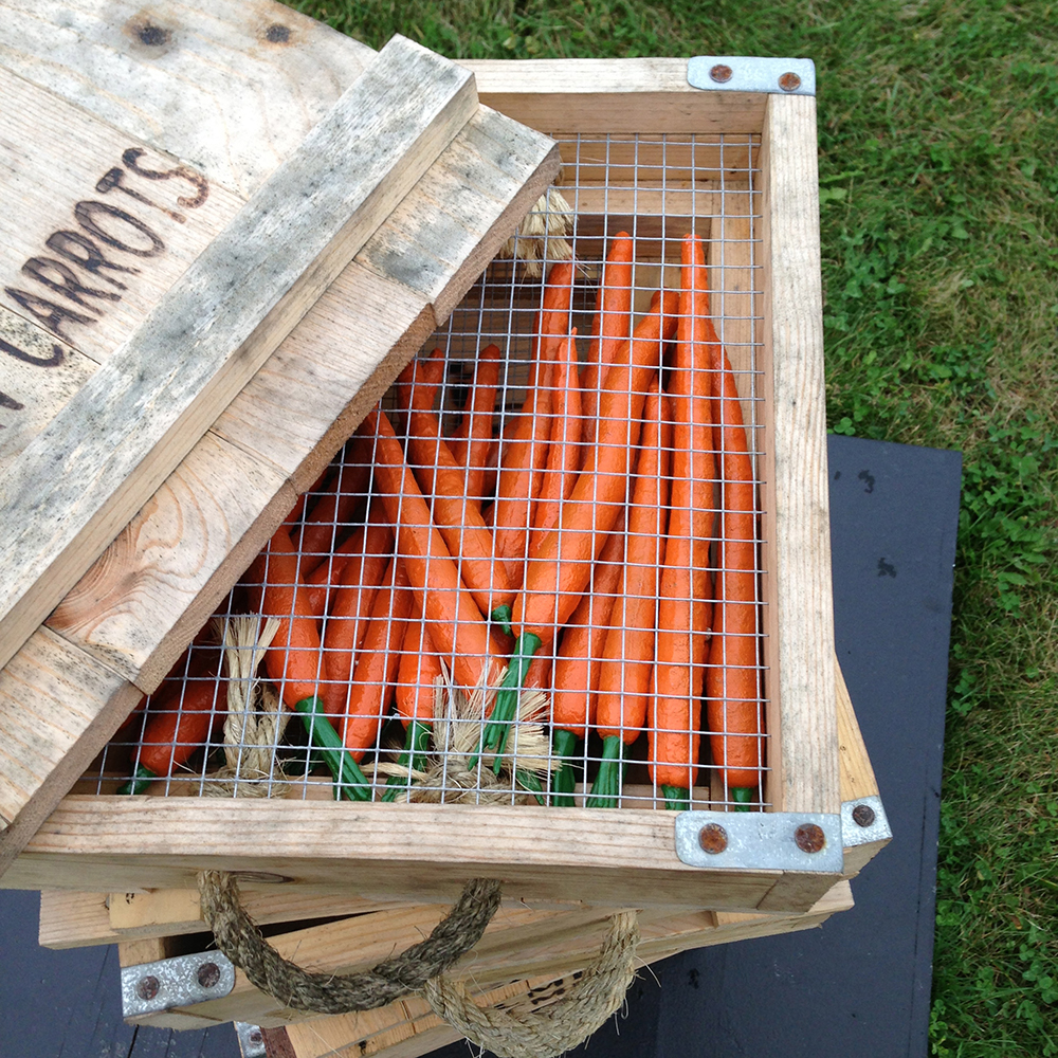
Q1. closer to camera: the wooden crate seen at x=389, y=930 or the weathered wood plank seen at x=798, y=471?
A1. the weathered wood plank

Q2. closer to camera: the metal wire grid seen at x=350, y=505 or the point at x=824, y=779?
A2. the point at x=824, y=779

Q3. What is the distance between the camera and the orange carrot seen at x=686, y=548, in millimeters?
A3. 621mm

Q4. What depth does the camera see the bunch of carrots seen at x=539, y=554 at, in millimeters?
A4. 630mm

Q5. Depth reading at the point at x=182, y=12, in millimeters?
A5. 609mm

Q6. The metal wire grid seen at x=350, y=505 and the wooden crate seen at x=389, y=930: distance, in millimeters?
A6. 189mm

